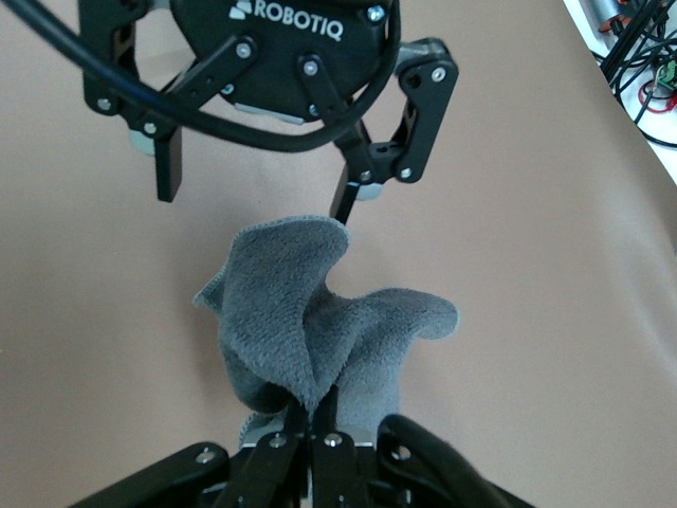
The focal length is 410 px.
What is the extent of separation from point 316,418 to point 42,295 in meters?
0.39

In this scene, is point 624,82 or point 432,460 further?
point 624,82

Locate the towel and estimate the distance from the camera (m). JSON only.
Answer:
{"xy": [317, 329], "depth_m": 0.153}

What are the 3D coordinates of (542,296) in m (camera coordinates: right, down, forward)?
(0.219, 0.045, 0.443)

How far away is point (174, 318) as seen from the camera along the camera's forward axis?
0.41 m

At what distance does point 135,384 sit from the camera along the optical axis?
1.267ft

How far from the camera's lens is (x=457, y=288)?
438 millimetres

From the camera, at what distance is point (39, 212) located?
0.42 m

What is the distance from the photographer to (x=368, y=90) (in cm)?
16.8

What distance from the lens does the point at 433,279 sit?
1.436 ft

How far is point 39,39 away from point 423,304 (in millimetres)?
556

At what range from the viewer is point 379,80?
0.547 ft

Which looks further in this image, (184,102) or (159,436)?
(159,436)

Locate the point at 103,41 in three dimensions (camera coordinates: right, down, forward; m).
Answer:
(-0.093, -0.084, 0.159)

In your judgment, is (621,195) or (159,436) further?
(621,195)

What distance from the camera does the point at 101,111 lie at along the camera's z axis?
0.580ft

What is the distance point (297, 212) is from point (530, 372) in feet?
0.97

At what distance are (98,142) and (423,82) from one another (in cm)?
40.5
